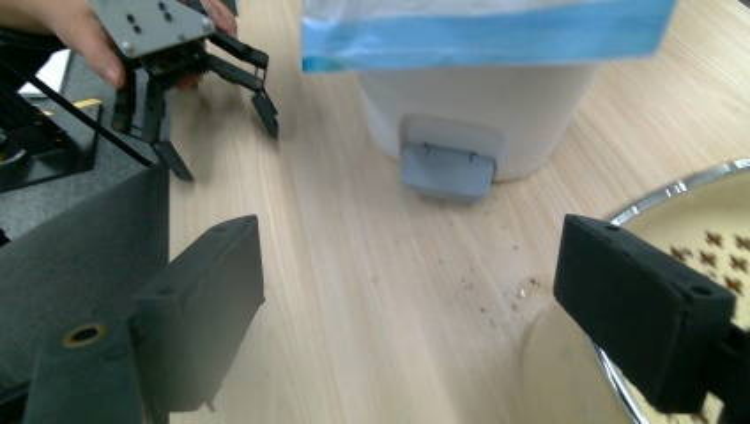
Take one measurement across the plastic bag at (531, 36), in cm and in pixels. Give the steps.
Actual size: about 13.7 cm
Edge pixels: (303, 36), (662, 36)
Size in pixels = 662 - 303 = 359 px
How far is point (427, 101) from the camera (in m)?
0.250
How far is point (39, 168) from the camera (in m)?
1.249
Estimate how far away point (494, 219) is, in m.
0.295
